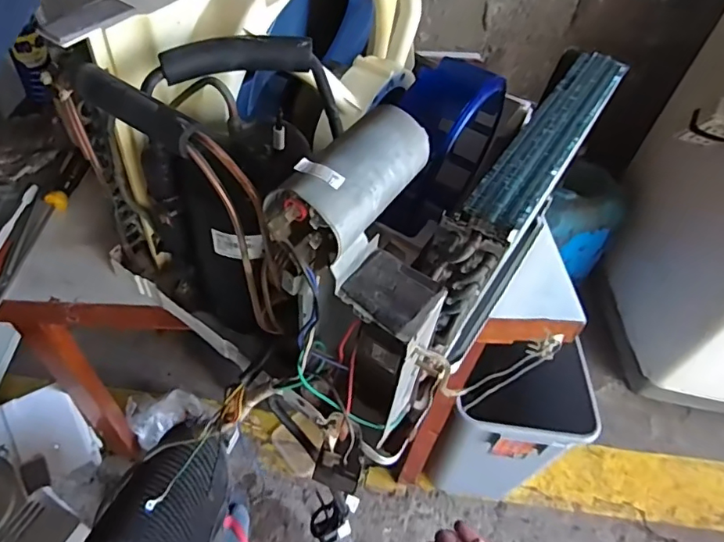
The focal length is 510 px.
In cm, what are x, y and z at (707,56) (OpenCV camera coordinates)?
(69.1, -44.7, 111.6)

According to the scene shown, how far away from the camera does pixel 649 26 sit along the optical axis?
4.101ft

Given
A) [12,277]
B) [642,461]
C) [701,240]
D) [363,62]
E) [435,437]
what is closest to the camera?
[363,62]

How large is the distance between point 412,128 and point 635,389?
4.110 ft

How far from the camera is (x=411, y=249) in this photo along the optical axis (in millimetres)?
445

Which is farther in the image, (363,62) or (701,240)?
(701,240)

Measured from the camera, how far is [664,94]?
4.240 ft

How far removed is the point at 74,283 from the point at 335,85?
368 millimetres

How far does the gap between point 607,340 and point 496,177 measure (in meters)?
1.209

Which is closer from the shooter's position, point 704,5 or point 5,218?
point 5,218

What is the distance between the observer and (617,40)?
1279 millimetres

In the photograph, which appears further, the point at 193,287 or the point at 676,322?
the point at 676,322

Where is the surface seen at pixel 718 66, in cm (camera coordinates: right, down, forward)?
(67.5, -40.4, 106.3)

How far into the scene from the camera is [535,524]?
1.194 m

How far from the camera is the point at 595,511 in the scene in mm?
1215

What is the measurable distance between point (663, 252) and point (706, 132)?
29.8cm

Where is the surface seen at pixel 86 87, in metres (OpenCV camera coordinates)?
(-0.191, -0.127, 0.319)

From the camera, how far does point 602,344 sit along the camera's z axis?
4.816ft

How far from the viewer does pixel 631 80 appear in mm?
1335

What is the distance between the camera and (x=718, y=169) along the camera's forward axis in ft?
3.497

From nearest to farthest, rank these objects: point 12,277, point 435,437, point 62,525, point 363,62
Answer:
1. point 363,62
2. point 12,277
3. point 62,525
4. point 435,437

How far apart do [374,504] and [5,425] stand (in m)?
0.740

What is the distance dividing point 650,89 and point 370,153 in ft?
4.190
